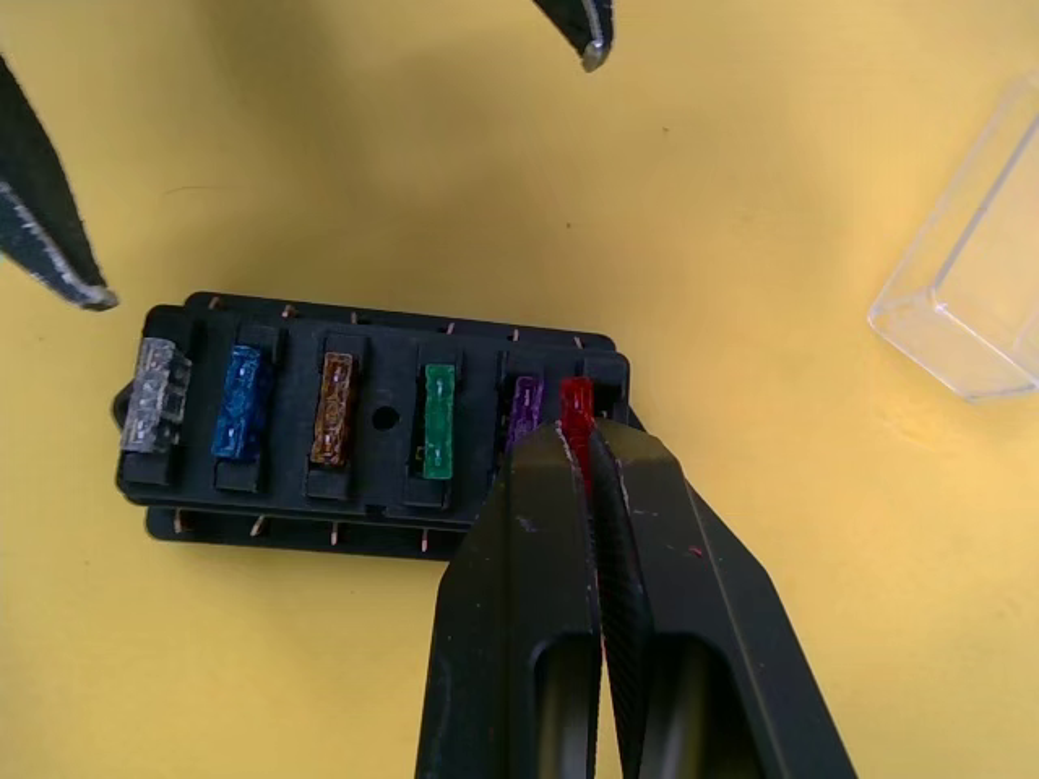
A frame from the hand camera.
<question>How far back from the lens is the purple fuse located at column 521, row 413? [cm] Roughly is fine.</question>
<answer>12 cm</answer>
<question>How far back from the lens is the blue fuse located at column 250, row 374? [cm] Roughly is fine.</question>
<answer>11 cm</answer>
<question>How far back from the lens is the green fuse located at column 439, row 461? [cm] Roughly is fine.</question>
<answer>12 cm</answer>
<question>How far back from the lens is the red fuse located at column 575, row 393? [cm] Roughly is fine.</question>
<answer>11 cm</answer>
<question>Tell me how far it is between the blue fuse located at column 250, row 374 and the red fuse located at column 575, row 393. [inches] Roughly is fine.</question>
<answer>2 in</answer>
